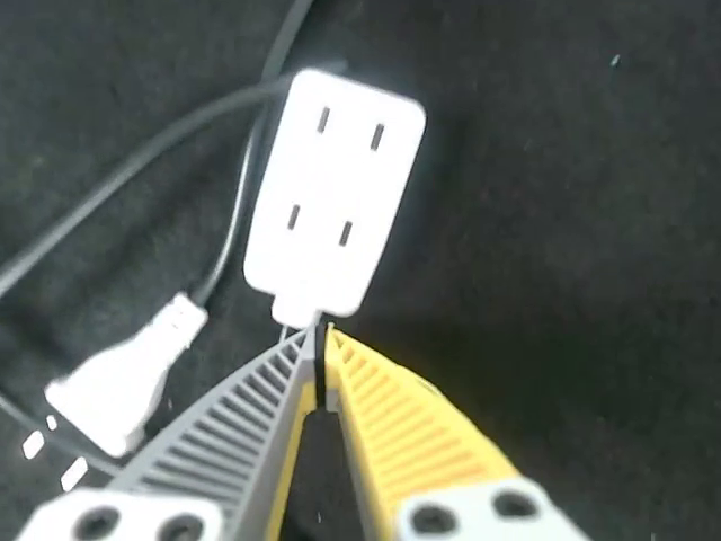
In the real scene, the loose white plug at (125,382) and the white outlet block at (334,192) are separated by 0.07 meters, point to point.
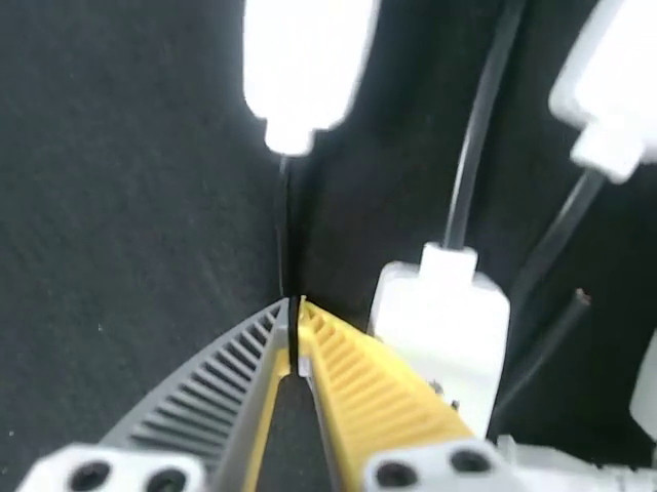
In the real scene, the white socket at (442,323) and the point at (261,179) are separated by 0.05 meters, point to point.
